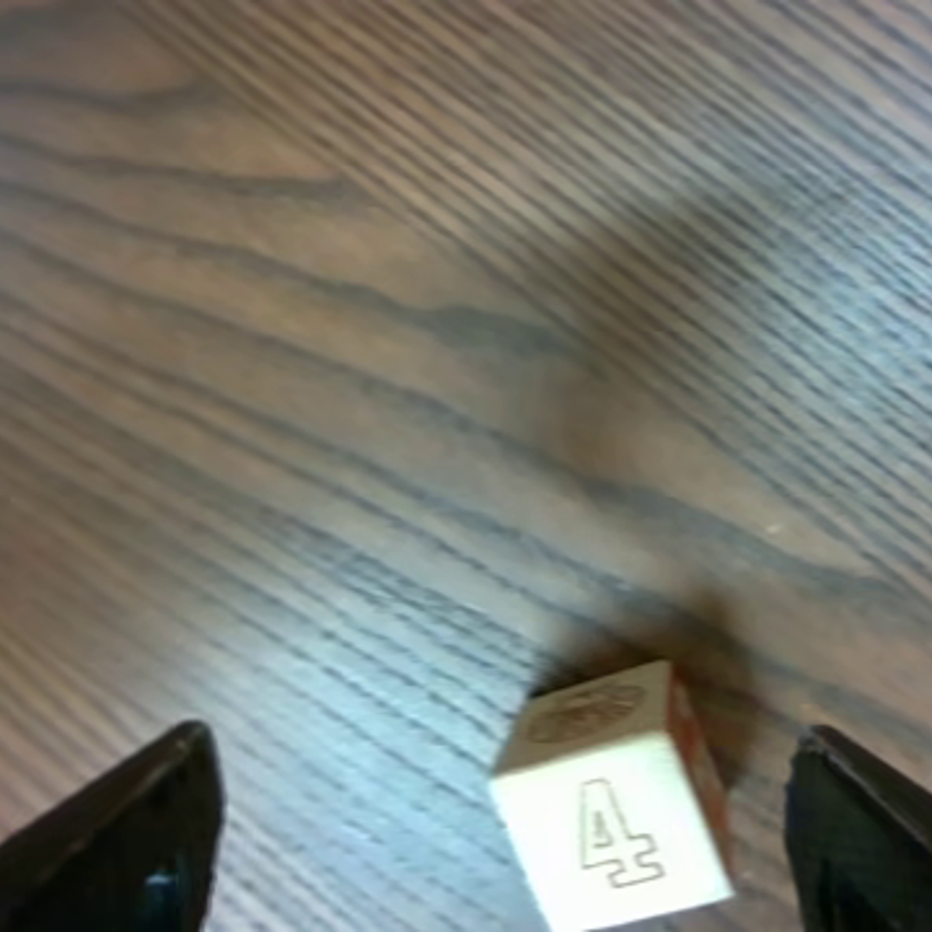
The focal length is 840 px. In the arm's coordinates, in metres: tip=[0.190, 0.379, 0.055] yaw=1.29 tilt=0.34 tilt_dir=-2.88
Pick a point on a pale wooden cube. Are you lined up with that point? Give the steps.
Pale wooden cube: at (607, 790)
Where the gripper would land: (561, 601)
Error right in the image ≈ 0.011 m
Error up in the image ≈ -0.019 m
Image right, in the arm's axes = (cos(yaw), sin(yaw)) = (cos(1.29), sin(1.29)) = (0.277, 0.961)
Image up, in the arm's axes = (-sin(yaw), cos(yaw)) = (-0.961, 0.277)
Move = error right × image right + error up × image up = 0.011 × (0.277, 0.961) + (-0.019) × (-0.961, 0.277) = (0.021, 0.005) m
Goal = tip + move = (0.190, 0.379) + (0.021, 0.005) = (0.211, 0.384) m
Length of the move = √(0.021² + 0.005²) = 0.022 m
Lined up (within 0.02 m)? 0.022 ≥ 0.02, so no
